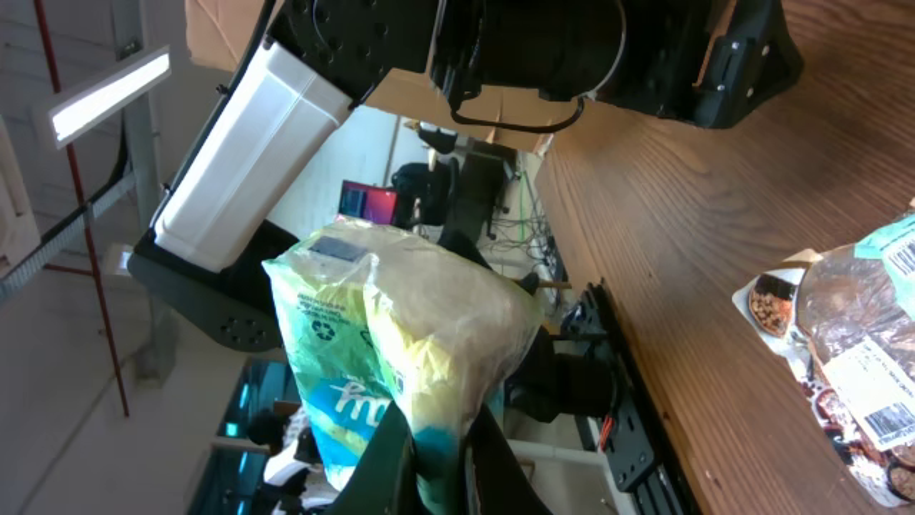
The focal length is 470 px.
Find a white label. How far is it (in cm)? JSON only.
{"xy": [875, 388], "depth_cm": 25.1}
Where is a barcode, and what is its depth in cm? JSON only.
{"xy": [891, 421], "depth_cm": 24.5}
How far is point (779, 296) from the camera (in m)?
0.318
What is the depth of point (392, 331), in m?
0.083
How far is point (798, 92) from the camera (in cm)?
38.1
